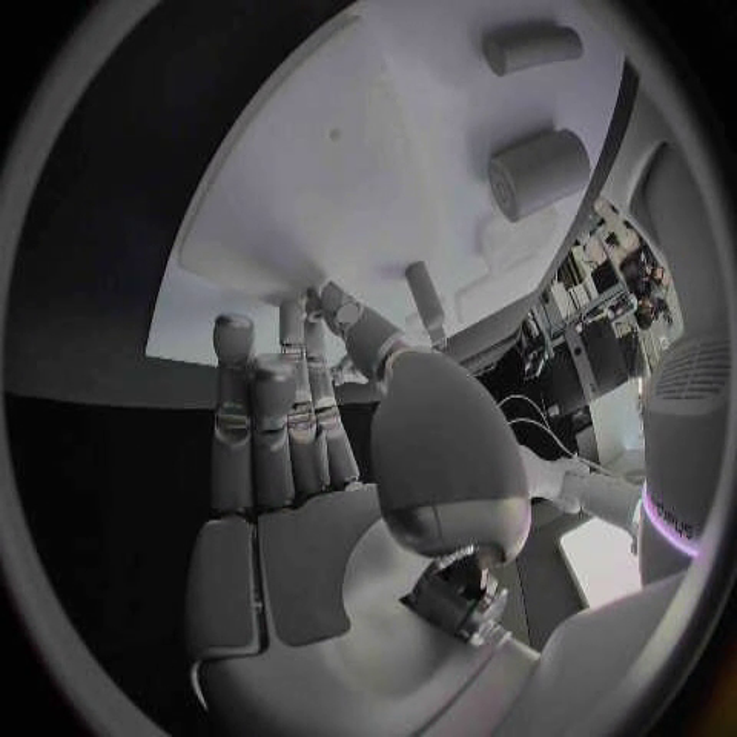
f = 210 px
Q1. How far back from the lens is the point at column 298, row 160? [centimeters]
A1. About 7 cm.

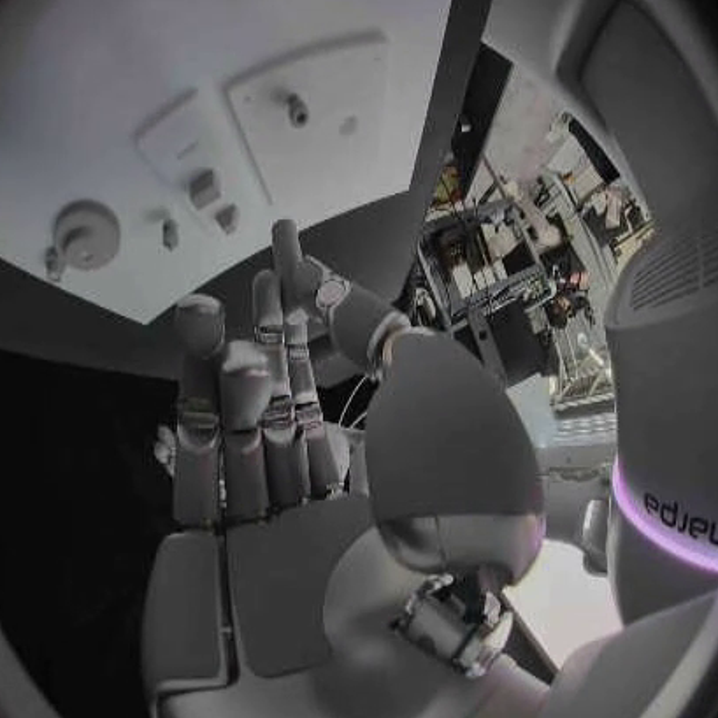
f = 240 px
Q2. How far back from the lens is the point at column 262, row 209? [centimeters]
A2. About 20 cm.

